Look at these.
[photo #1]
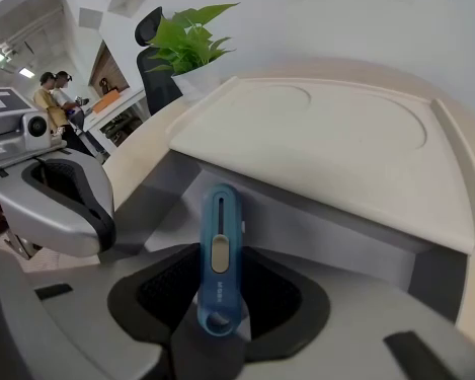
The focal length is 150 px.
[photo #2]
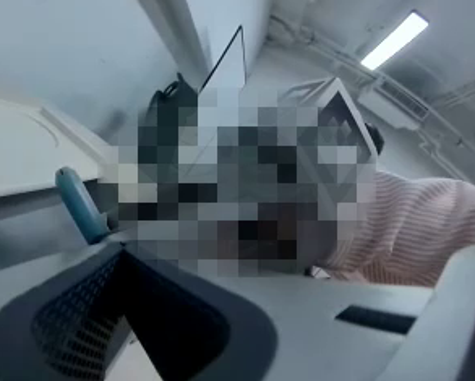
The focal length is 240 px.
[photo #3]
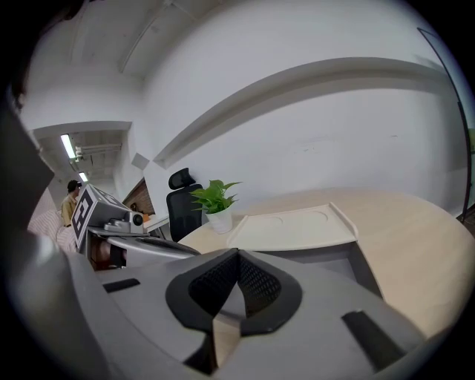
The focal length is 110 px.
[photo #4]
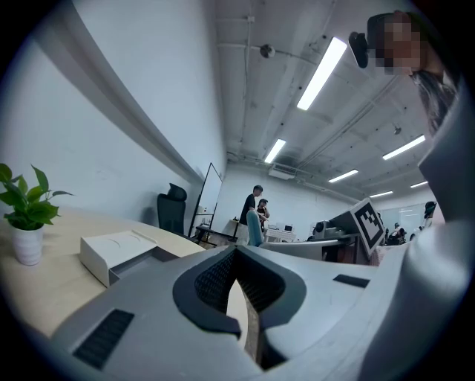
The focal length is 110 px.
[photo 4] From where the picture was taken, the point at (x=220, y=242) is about 3.26 metres away.
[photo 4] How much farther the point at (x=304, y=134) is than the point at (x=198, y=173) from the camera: 0.84 metres.
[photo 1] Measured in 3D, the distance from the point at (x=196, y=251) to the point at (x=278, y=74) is 0.53 metres.
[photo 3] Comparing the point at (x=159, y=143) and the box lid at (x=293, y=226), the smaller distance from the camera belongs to the box lid at (x=293, y=226).
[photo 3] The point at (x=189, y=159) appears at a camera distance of 1.10 metres.
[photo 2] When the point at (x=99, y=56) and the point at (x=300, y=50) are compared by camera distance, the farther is the point at (x=300, y=50).
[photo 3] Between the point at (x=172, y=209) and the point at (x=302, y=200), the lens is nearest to the point at (x=302, y=200).
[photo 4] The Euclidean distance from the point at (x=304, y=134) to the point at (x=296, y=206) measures 2.87 metres.
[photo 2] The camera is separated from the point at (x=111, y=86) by 1.12 metres.
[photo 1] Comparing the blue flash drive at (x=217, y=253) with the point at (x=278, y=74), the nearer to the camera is the blue flash drive at (x=217, y=253).
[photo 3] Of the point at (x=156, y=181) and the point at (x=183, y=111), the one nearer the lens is the point at (x=183, y=111).
